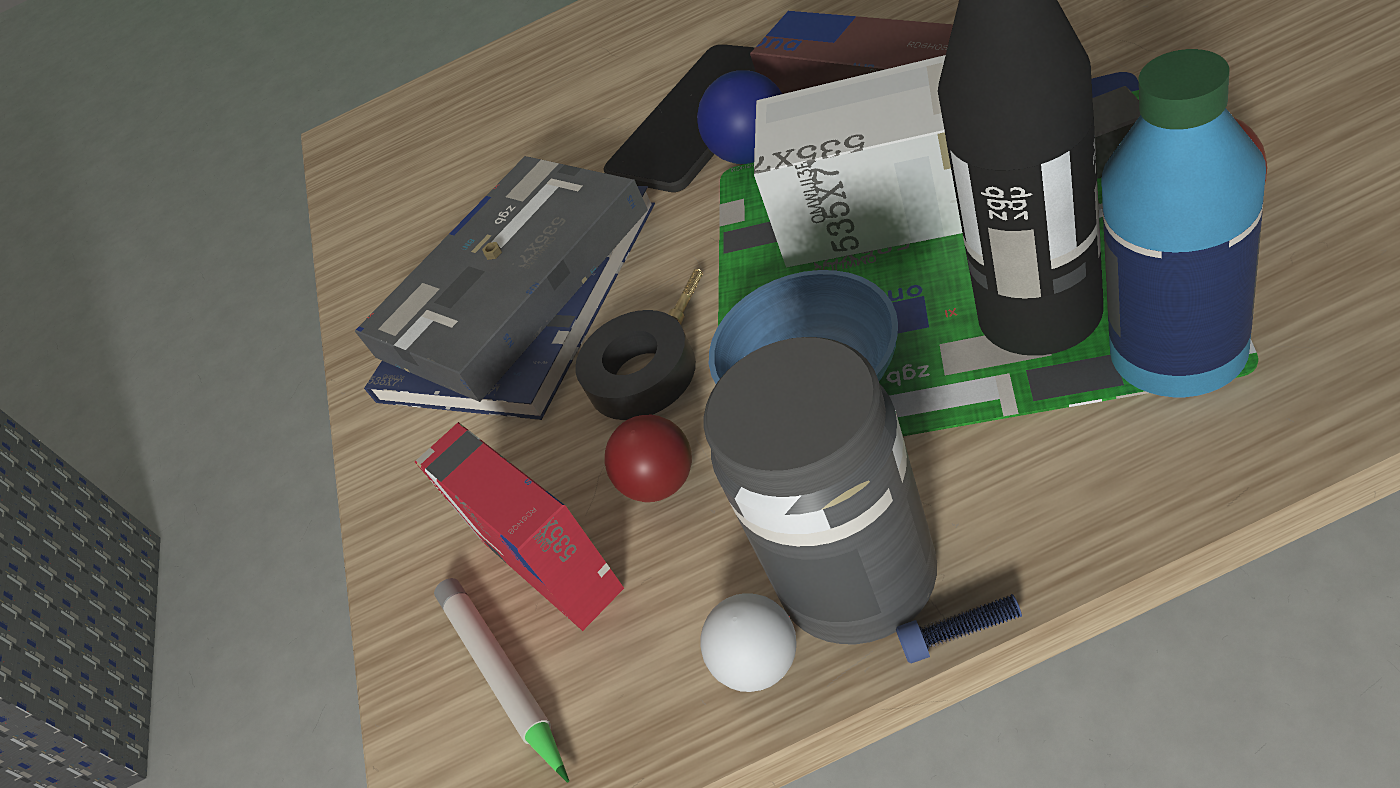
1. In this image, is the point at (1191, 361) over 1000 mm away from the camera?
(a) Yes
(b) No
(b) No
2. How far does the marker at pixel (499, 672) lie from the point of view of this shot?
(a) 300 mm
(b) 483 mm
(b) 483 mm
3. Next: the box at pixel (856, 164) or the bolt at pixel (961, 625), which is closer to the camera?
(a) the box
(b) the bolt
(b) the bolt
